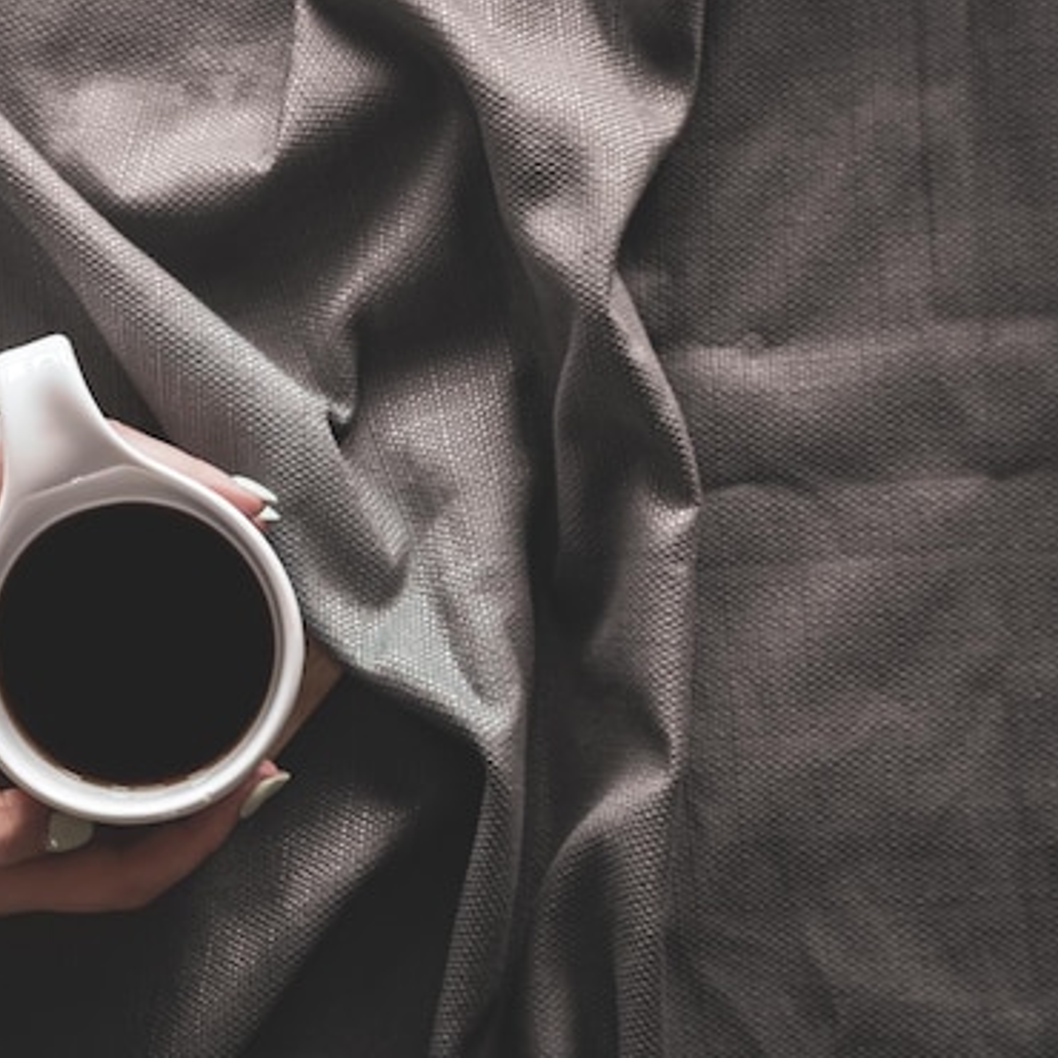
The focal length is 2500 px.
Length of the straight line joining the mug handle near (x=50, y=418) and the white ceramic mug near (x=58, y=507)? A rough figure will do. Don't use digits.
three centimetres
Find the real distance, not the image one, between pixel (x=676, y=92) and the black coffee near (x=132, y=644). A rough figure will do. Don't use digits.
twenty-two centimetres
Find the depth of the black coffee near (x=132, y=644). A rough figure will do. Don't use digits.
sixty-three centimetres
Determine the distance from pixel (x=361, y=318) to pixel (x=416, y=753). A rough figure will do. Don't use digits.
twelve centimetres
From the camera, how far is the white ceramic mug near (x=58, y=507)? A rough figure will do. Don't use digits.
sixty-two centimetres
